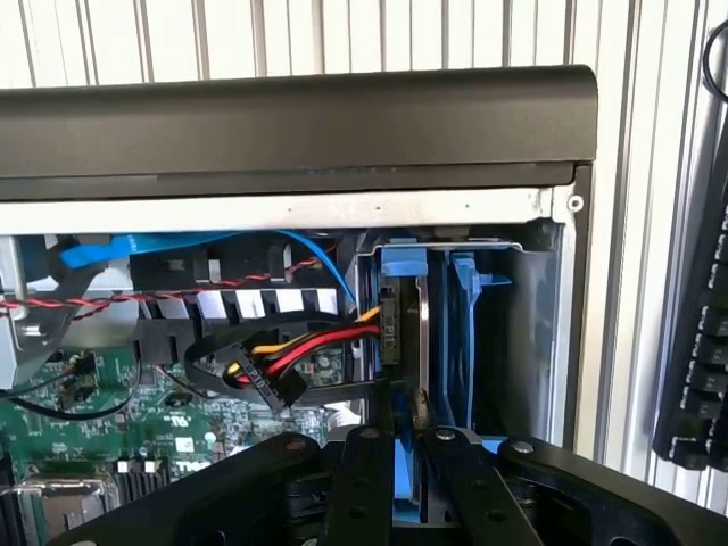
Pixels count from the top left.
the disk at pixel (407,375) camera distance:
17.4 centimeters
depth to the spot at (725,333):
28.3 centimeters
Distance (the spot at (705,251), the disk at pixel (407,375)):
24.7 centimeters
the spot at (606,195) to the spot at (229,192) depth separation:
16.0 centimeters
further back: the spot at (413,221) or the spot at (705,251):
the spot at (705,251)
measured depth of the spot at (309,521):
10.0 centimeters
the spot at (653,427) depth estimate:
33.6 centimeters
